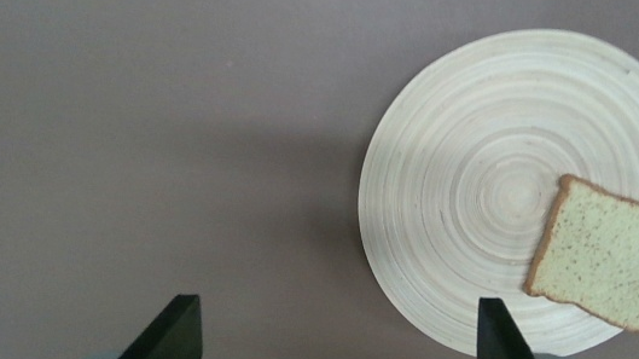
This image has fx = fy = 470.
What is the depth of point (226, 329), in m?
0.460
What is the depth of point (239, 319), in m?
0.459
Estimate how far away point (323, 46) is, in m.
0.421
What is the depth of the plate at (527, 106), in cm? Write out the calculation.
True span ≈ 29.9 cm
Edge pixels: (423, 332), (624, 52)
Span in the image = √((624 − 423)² + (332 − 52)²) = 345 px
Distance from the camera = focal length × true span / span in the image = 470 × 29.9 / 345 = 40.7 cm
